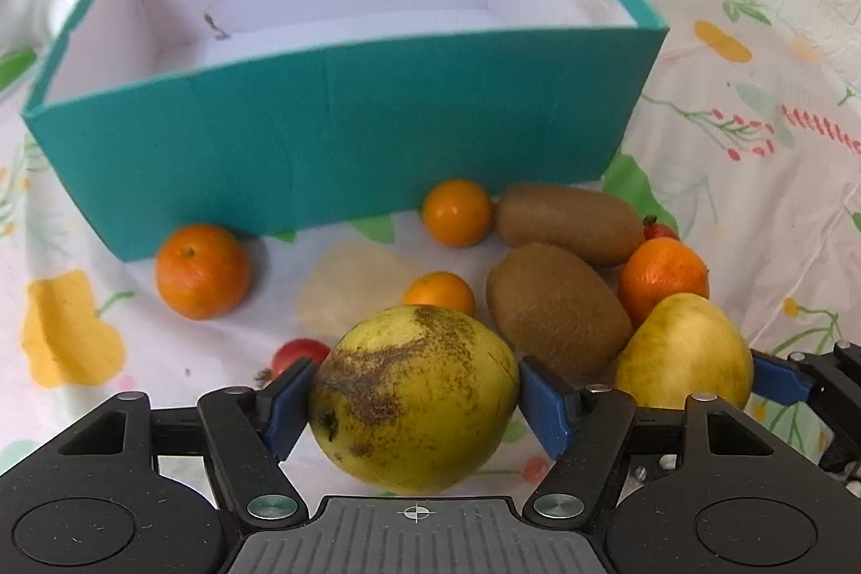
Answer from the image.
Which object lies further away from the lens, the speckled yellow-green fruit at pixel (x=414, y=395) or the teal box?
The teal box
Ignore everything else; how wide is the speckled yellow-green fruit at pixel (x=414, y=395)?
5 cm
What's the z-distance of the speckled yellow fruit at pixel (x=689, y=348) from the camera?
15 cm
